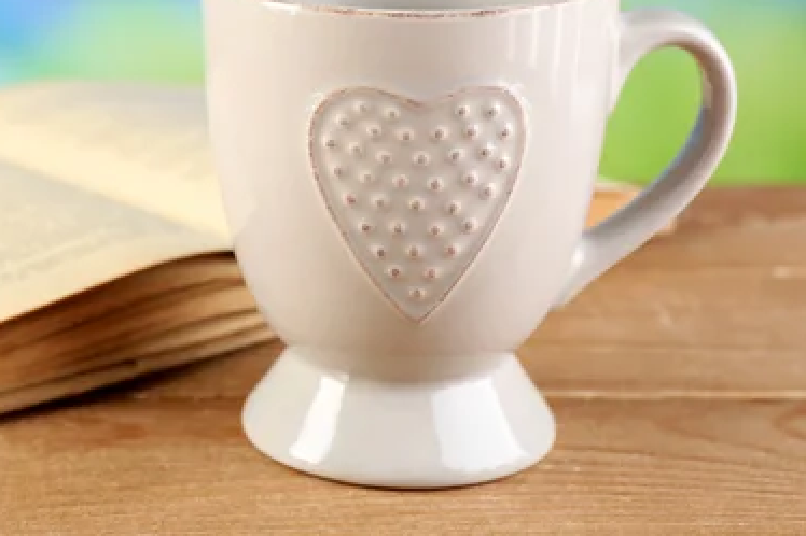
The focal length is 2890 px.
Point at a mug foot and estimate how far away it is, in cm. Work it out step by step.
Location: (399, 425)
Opposite edges: (242, 418), (552, 431)
Span in pixels = √((552 - 242)² + (431 - 418)²) = 310 px
Actual span ≈ 6.7 cm
Depth = focal length · actual span / span in pixels = 2890 · 6.7 / 310 = 62.5 cm
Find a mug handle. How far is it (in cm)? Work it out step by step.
Location: (682, 164)
Opposite edges: (563, 304), (701, 24)
Span in pixels = √((701 - 563)² + (304 - 24)²) = 312 px
Actual span ≈ 6.8 cm
Depth = focal length · actual span / span in pixels = 2890 · 6.8 / 312 = 63.0 cm
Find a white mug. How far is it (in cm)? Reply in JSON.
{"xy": [423, 181], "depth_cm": 59.1}
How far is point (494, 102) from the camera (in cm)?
58.9
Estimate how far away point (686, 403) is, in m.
0.662
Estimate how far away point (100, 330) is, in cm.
66.2
